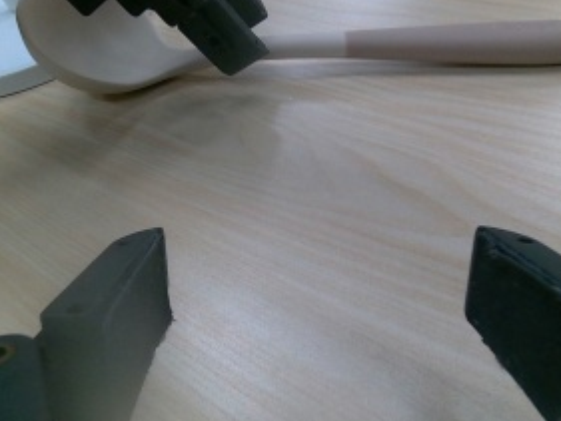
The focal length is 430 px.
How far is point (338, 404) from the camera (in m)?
0.130
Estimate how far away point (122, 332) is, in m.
0.074
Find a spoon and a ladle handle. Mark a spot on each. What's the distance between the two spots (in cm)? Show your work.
Spoon: at (104, 52), depth ≈ 23.6 cm
Ladle handle: at (554, 42), depth ≈ 19.8 cm
Offset in the image plane ≈ 22.2 cm
Depth offset = 23.6 - 19.8 = 3.8 cm
Distance = √(offset in the image plane² + depth offset²) = √(22.2² + 3.8²) = 22.5 cm
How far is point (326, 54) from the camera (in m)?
0.226
